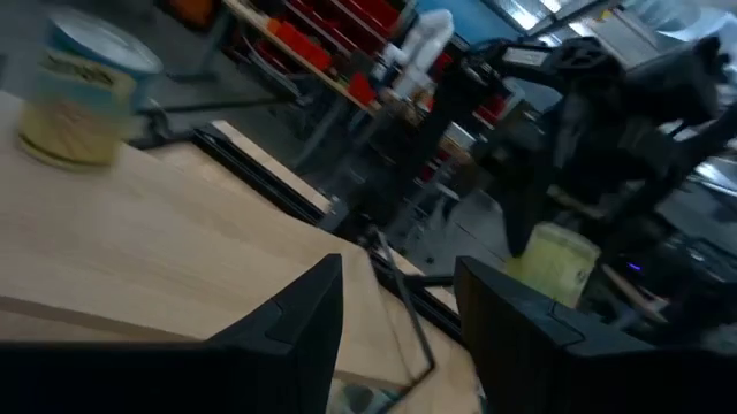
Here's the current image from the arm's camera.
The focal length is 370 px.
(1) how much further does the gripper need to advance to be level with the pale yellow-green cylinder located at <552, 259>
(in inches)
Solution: 6.9 in
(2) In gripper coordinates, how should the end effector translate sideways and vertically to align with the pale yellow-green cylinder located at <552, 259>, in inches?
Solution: Right by 5.4 in / down by 3.4 in
